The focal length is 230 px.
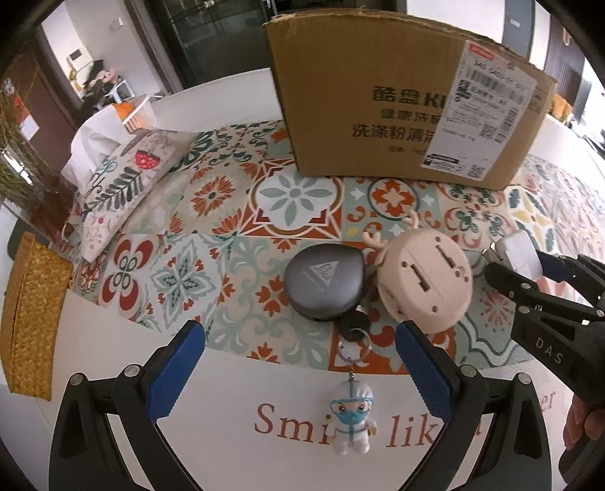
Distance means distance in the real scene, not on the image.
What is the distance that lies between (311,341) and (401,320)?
64 millimetres

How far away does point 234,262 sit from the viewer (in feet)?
0.642

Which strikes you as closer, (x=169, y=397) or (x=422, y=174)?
(x=169, y=397)

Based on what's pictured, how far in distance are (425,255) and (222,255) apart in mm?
164

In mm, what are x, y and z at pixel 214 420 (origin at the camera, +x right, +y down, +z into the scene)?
(-66, 126, 138)

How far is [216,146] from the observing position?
0.285 m

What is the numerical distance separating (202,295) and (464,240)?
23.5 centimetres

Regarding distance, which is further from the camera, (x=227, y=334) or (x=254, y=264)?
(x=254, y=264)

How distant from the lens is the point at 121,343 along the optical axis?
17.7 centimetres

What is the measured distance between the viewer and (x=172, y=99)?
468mm

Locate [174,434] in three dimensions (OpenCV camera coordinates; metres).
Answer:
(-0.108, 0.152, 0.133)

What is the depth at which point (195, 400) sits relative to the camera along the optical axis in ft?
0.482

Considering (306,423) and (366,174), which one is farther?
(366,174)

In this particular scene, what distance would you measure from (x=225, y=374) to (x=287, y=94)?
0.704 feet

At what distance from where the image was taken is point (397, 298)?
12.8cm

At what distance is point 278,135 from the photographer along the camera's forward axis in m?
0.270

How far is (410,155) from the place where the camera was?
0.174 meters

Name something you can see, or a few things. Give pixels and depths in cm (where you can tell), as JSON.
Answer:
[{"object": "grey rounded case", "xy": [324, 281], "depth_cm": 14.5}, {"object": "floral pillow", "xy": [121, 185], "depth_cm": 22.1}, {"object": "brown cardboard box", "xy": [397, 101], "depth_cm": 13.0}, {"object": "woven yellow mat", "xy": [31, 317]}]
